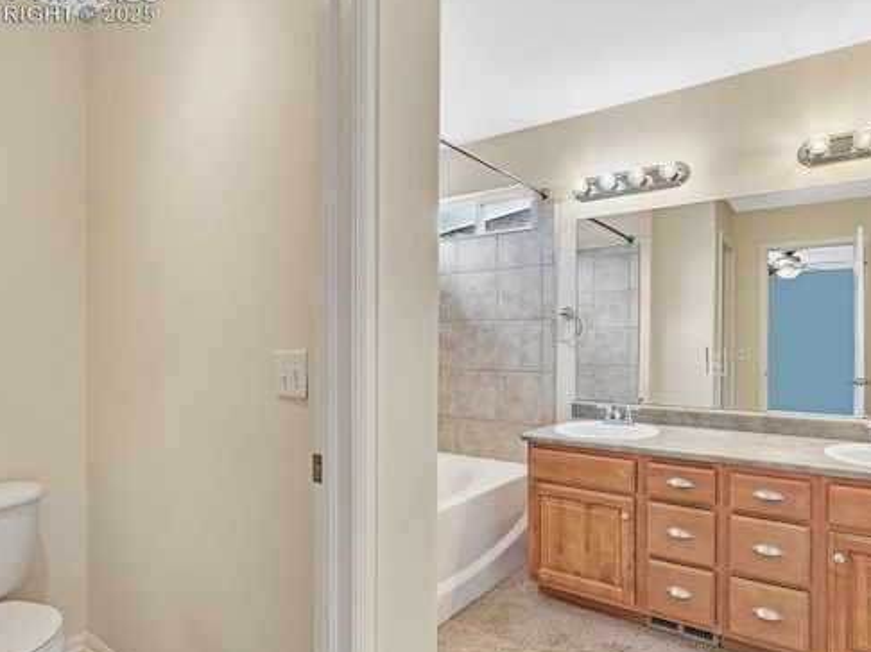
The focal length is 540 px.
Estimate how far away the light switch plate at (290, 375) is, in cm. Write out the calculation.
Opposite edges: (292, 349), (292, 399)
Physical span ≈ 11.6 cm
Apparent span = 399 - 349 = 50 px
Depth = focal length · physical span / apparent span = 540 · 11.6 / 50 = 125.3 cm
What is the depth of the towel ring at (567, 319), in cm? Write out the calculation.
Opposite edges: (568, 306), (568, 345)
Physical span ≈ 22.3 cm
Apparent span = 345 - 306 = 39 px
Depth = focal length · physical span / apparent span = 540 · 22.3 / 39 = 308.8 cm
